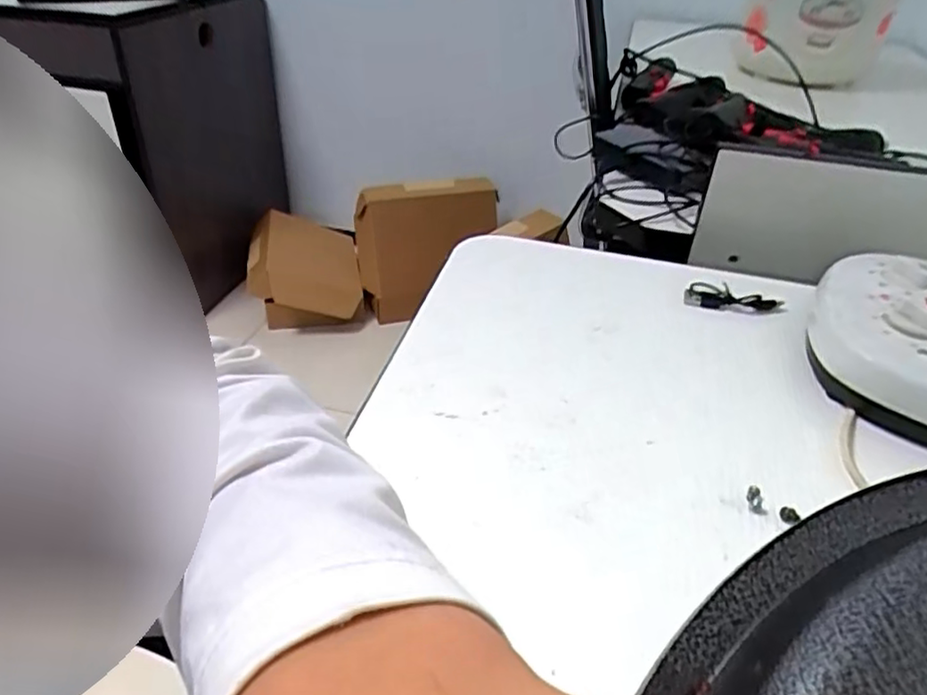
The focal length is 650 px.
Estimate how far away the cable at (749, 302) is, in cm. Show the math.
Edge pixels: (683, 295), (784, 302)
Actual span ≈ 7.8 cm
Span in pixels = √((784 - 683)² + (302 - 295)²) = 101 px
Depth = focal length × actual span / span in pixels = 650 × 7.8 / 101 = 50.2 cm
